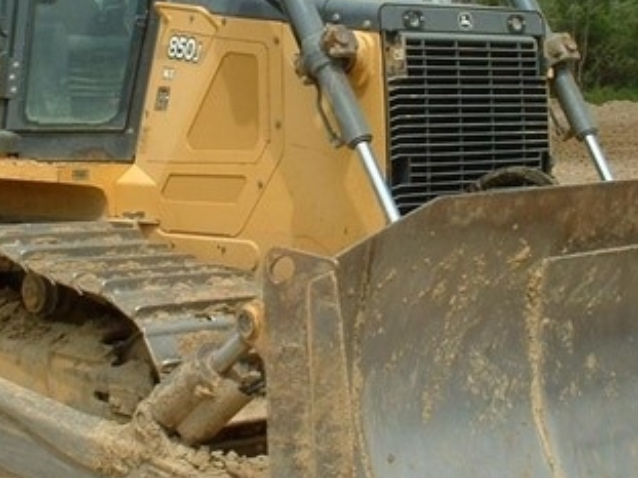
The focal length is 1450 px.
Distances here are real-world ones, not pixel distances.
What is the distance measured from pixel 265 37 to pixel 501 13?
94 cm

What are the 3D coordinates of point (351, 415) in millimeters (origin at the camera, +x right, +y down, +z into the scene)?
(87, 469, 3901)

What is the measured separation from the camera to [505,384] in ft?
14.6

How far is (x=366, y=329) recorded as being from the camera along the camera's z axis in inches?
159

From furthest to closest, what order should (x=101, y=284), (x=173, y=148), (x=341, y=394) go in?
(x=173, y=148) > (x=101, y=284) > (x=341, y=394)

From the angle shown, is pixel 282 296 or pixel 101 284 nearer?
pixel 282 296

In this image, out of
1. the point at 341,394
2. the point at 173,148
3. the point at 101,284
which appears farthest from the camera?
the point at 173,148

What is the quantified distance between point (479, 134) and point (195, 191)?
113 centimetres

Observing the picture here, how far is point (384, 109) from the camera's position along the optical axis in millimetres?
5297

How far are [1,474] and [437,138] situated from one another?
2.01 m

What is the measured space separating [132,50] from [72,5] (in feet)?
1.19

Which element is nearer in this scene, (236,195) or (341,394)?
(341,394)

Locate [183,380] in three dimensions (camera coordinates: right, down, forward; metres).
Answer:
(-0.40, 0.42, 4.30)

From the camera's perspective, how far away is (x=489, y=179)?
5406mm

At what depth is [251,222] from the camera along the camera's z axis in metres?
5.56

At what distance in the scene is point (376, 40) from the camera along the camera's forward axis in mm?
5301

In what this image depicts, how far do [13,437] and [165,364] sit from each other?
862 mm

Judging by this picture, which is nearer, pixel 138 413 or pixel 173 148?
pixel 138 413

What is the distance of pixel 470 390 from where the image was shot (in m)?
4.36

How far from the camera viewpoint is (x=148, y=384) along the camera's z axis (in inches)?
198

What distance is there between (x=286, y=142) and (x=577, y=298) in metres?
1.40

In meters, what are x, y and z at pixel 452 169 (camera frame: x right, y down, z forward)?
(0.50, -0.26, 5.47)

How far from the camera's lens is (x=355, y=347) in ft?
13.1
